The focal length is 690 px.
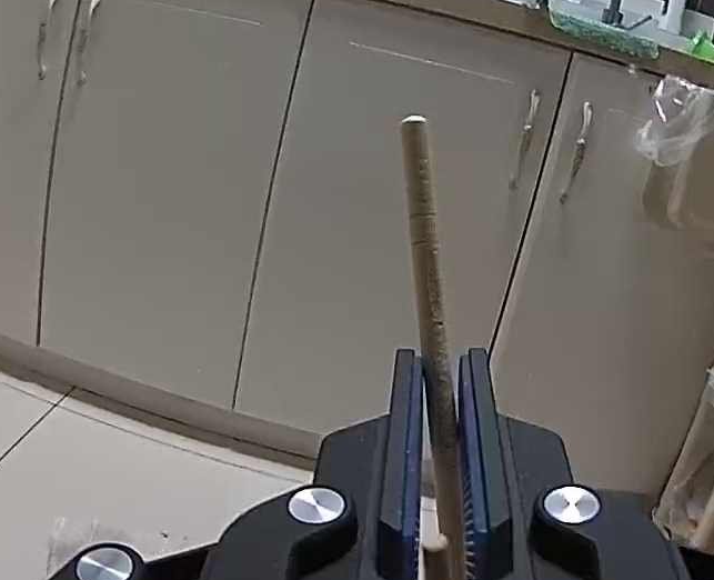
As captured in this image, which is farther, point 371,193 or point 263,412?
point 263,412

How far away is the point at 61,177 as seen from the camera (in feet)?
3.325

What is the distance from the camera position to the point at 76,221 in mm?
1036

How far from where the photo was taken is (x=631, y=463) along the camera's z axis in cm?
103.9

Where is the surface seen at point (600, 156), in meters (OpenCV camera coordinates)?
(0.337, -0.182, 0.895)

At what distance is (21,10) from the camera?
932mm

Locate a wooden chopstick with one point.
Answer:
[428, 243]

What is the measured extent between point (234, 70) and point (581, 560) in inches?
37.16

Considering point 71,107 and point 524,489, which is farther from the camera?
point 71,107

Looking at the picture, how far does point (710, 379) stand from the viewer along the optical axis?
0.871 meters

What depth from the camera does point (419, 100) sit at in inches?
36.10

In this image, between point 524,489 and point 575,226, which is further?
point 575,226

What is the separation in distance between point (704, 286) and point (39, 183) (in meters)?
1.046

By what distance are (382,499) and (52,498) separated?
953mm

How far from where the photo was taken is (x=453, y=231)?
0.968m

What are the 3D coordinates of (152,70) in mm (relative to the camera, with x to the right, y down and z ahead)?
(-308, -314, 944)

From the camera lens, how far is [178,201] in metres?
1.005

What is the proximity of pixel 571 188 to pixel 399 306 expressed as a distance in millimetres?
304
